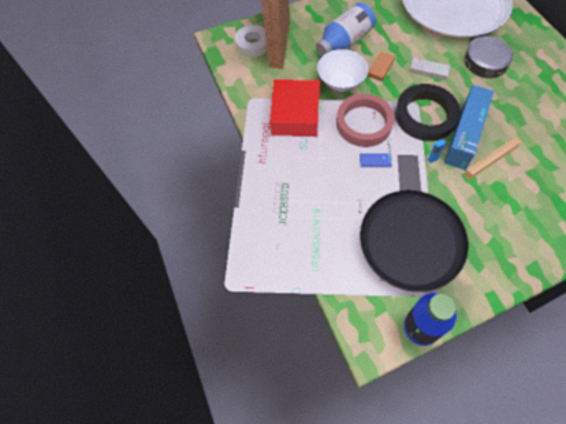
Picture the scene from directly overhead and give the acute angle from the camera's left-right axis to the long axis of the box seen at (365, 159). 2 degrees
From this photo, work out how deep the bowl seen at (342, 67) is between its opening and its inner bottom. 3.7cm
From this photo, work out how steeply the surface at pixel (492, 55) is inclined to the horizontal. 0 degrees
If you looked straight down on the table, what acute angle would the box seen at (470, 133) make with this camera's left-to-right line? 65 degrees
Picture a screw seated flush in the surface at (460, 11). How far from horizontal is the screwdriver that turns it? 90 degrees
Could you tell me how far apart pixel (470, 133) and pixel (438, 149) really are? 6.2cm
